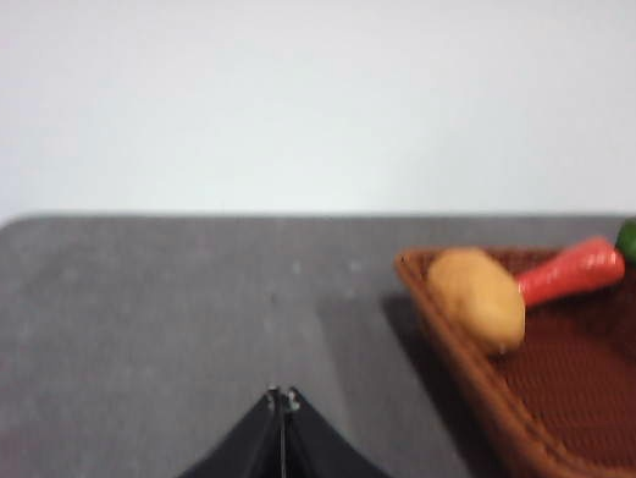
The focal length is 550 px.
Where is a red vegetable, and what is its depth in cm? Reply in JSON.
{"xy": [574, 268], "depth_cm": 44.3}
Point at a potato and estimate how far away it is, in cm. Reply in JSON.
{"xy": [477, 298], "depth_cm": 38.8}
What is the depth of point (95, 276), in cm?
55.9
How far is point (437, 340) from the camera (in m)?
0.39
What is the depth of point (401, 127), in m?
0.72
